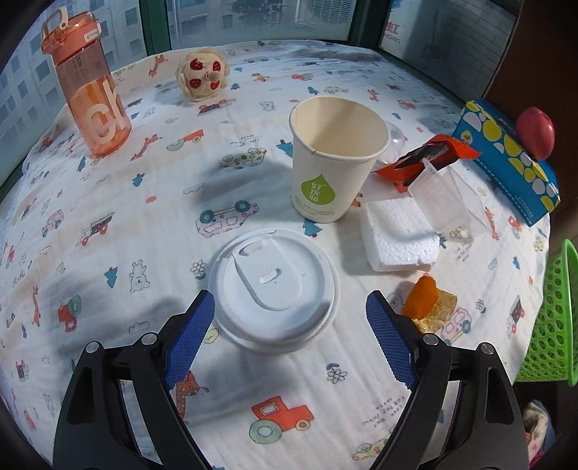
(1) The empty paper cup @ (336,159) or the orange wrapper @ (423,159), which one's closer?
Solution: The empty paper cup sits closer.
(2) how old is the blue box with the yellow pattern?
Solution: can't tell from the photo
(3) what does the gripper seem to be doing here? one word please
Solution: grasping
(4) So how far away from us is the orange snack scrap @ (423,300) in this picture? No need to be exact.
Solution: Maybe 0.14 meters.
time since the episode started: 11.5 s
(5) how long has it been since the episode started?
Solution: it's been 11.5 s since the episode started.
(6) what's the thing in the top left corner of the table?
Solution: an orange bottle
